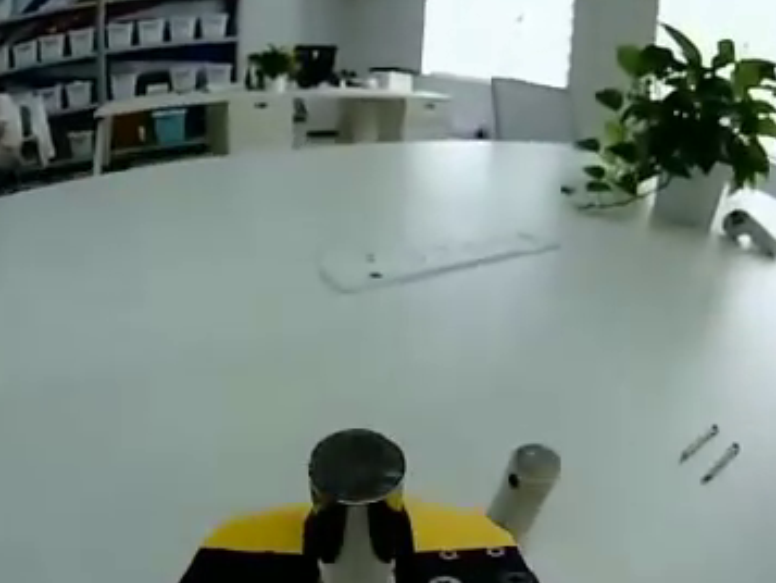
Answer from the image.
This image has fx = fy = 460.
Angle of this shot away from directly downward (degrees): 62
